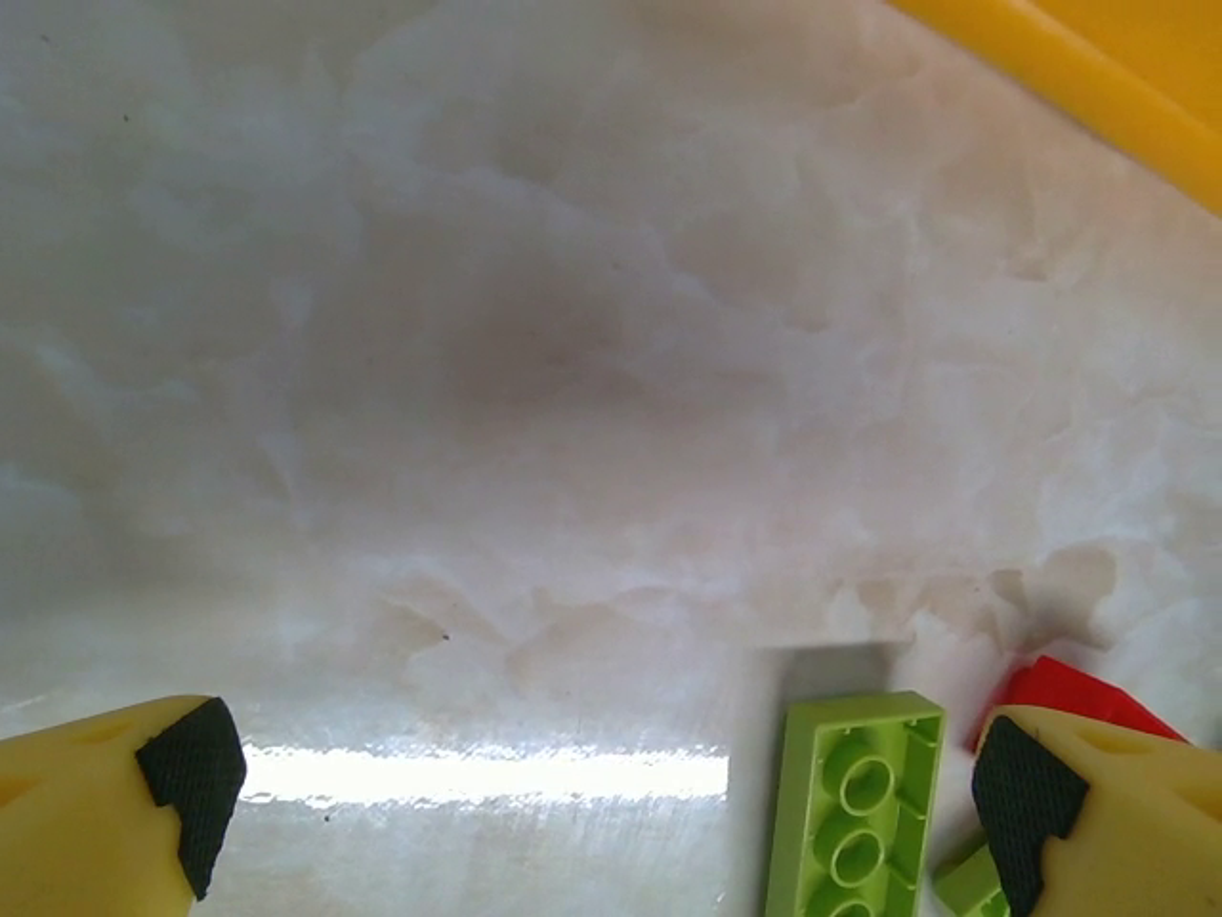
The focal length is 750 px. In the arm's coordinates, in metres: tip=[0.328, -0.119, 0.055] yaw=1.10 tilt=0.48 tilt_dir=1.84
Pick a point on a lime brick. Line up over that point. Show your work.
Lime brick: pixel (854, 803)
Spot straight below the gripper: (516, 627)
Error right in the image: about 0.066 m
Error up in the image: about -0.040 m
Image right, in the arm's axes = (cos(yaw), sin(yaw)) = (cos(1.10), sin(1.10)) = (0.454, 0.891)
Image up, in the arm's axes = (-sin(yaw), cos(yaw)) = (-0.891, 0.454)
Move = error right * image right + error up * image up = 0.066 * (0.454, 0.891) + (-0.040) * (-0.891, 0.454) = (0.066, 0.041) m
Goal = tip + move = (0.328, -0.119) + (0.066, 0.041) = (0.394, -0.078) m
Distance to move = sqrt(0.066^2 + 0.041^2) = 0.078 m
Lined up to begin with (within 0.02 m)? 0.078 >= 0.02, so no
